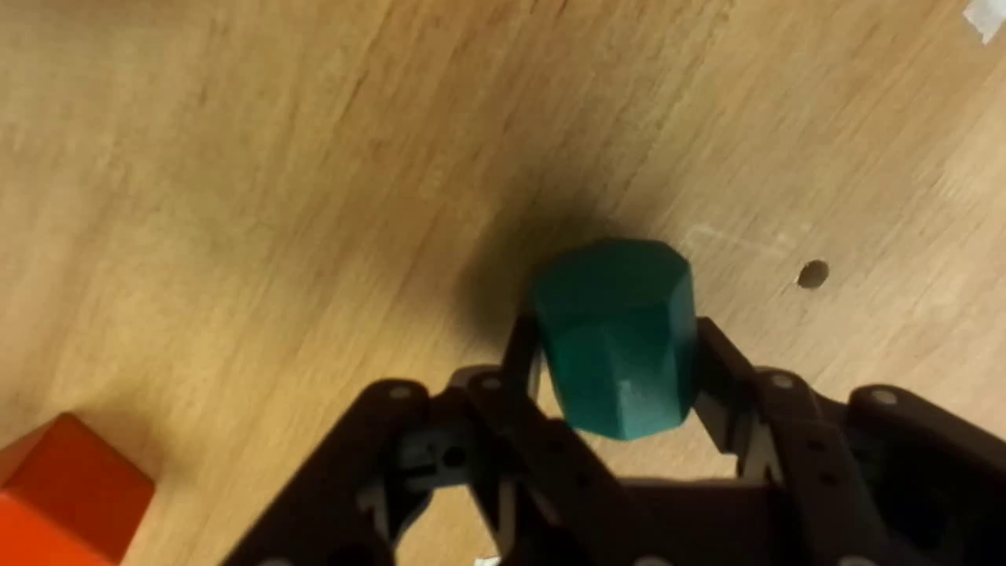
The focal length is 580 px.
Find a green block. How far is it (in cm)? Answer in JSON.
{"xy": [622, 338], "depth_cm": 13.3}
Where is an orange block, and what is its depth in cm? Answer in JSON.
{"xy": [78, 488], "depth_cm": 14.1}
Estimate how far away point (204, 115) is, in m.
0.127
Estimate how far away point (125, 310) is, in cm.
14.1
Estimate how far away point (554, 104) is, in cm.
14.0
